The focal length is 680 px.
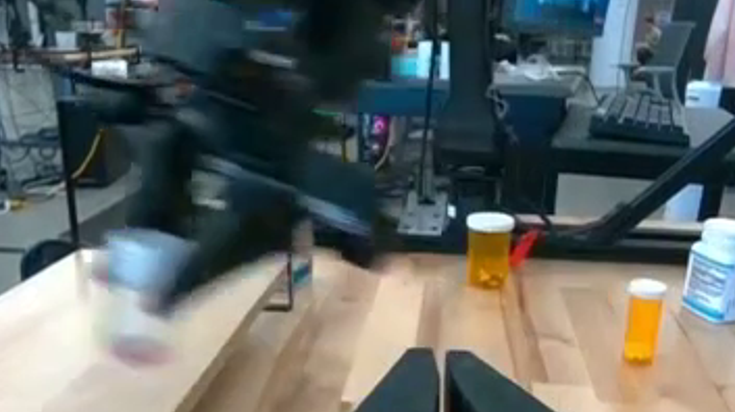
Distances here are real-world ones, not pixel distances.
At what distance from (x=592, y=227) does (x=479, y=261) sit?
163 millimetres

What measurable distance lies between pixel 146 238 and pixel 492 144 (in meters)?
0.475

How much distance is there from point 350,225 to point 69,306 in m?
0.279

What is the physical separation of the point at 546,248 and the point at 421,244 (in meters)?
0.136

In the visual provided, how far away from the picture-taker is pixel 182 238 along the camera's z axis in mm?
305

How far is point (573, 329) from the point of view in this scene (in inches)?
21.97

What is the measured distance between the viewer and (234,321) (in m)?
0.461

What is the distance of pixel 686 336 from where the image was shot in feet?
1.802

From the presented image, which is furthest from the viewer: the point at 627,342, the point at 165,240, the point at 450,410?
the point at 627,342

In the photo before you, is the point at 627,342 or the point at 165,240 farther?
the point at 627,342

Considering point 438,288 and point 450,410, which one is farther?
point 438,288

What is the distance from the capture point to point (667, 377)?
48.9cm

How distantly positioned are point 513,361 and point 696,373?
0.137 metres

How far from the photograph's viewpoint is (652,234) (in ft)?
2.460

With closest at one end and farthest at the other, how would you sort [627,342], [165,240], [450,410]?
[450,410]
[165,240]
[627,342]

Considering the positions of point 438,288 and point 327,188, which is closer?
point 327,188

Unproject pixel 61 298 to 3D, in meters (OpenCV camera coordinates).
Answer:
(-0.227, 0.069, 0.500)

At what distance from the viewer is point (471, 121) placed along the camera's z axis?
0.713 metres

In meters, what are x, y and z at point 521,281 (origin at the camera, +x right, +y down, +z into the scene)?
(0.149, 0.074, 0.646)

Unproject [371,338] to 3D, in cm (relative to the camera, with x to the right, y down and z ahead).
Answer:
(0.4, 10.6, 53.5)

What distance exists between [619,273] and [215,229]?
491 mm

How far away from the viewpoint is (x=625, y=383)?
47.9 centimetres

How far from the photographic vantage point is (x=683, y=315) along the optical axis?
0.583 meters
